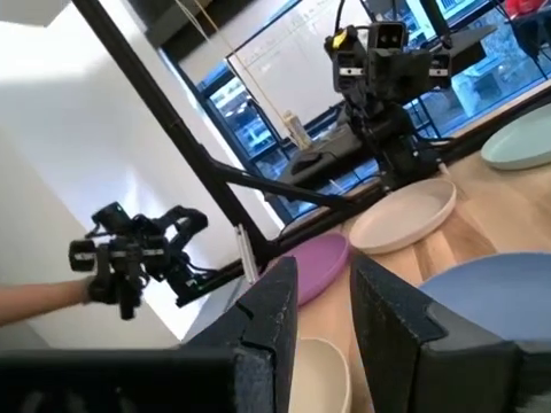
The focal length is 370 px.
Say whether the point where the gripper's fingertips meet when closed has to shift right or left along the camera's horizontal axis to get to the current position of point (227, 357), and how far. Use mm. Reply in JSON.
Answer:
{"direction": "left", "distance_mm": 19}

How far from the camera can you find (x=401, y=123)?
677mm

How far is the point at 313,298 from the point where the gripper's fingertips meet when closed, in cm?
47.2

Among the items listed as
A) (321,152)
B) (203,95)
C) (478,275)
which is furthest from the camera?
(203,95)

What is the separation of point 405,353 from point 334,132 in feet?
4.685

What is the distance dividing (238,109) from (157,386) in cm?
344.2

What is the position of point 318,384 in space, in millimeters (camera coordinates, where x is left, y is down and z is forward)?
(-46, 190, 393)

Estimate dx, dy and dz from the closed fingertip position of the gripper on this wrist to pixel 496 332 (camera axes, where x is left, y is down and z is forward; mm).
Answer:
(-170, 86, 193)

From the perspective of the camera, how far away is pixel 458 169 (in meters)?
0.651

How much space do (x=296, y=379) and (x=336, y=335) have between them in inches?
2.78

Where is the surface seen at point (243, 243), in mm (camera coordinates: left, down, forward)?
(68, 81, 815)

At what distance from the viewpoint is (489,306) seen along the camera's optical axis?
0.328 meters

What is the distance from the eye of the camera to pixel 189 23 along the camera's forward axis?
315.0cm

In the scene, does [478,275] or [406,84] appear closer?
[478,275]

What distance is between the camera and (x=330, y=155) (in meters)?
1.145

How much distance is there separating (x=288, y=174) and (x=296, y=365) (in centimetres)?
87.3

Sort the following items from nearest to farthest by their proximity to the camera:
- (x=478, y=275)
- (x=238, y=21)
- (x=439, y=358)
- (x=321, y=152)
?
1. (x=439, y=358)
2. (x=478, y=275)
3. (x=321, y=152)
4. (x=238, y=21)

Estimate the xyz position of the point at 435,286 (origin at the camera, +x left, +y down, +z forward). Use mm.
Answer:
(-163, 81, 372)

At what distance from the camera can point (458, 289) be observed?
1.180 ft

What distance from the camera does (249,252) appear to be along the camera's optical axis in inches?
31.82

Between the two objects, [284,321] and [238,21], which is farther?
[238,21]

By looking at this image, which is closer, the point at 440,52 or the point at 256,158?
the point at 440,52

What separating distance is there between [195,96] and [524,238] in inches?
130.87

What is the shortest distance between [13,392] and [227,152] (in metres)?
3.469

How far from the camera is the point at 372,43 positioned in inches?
22.19

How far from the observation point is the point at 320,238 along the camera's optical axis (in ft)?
2.306

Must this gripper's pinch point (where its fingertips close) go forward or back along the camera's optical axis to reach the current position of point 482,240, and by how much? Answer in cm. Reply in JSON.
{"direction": "forward", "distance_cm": 32.5}
